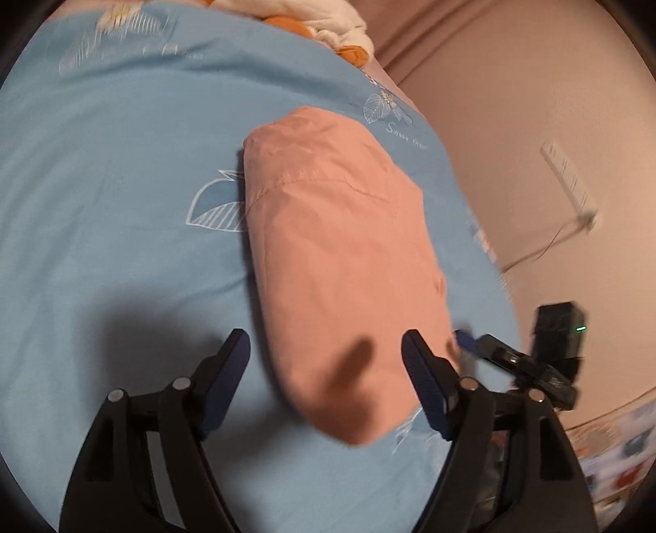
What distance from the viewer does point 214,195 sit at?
0.20 m

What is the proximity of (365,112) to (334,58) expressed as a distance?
0.453ft

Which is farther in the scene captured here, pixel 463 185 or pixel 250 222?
pixel 463 185

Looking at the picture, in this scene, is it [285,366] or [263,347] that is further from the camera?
[263,347]

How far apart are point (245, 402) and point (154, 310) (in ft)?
0.29

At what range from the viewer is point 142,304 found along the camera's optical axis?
13.4 centimetres

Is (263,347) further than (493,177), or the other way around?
(493,177)

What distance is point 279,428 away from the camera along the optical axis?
15.3 centimetres

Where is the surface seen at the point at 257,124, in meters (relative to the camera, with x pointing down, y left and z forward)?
(-0.184, 0.089, 0.272)

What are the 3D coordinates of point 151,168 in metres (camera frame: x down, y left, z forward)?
(-0.090, 0.157, 0.170)

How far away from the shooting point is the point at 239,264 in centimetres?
19.1

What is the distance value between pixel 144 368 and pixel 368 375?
0.14m

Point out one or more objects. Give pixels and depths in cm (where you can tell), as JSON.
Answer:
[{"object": "blue bedcover", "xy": [102, 205]}, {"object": "pink garment", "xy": [335, 262], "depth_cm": 15.6}, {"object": "power strip", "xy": [568, 180]}]

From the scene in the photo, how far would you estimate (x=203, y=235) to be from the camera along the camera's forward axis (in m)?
0.18

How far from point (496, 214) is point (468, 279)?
83.2 cm

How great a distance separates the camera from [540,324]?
0.22m

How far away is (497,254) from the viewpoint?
102.0 centimetres

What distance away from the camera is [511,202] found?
0.94m
